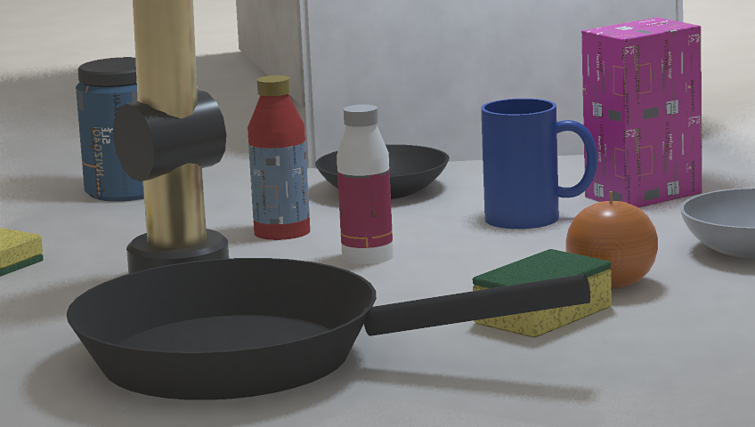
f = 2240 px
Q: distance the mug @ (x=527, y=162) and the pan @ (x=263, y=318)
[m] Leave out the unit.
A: 0.34
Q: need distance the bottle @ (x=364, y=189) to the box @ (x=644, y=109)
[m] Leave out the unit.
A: 0.30
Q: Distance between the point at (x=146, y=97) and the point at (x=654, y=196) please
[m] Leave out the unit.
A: 0.52
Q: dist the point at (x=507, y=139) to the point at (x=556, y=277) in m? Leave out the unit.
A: 0.29
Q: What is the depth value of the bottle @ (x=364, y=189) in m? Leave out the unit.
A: 1.95
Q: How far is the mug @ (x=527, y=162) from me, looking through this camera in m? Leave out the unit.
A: 2.04
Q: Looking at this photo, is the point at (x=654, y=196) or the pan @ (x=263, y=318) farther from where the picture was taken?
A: point at (x=654, y=196)
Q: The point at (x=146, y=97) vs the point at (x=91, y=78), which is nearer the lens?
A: point at (x=146, y=97)
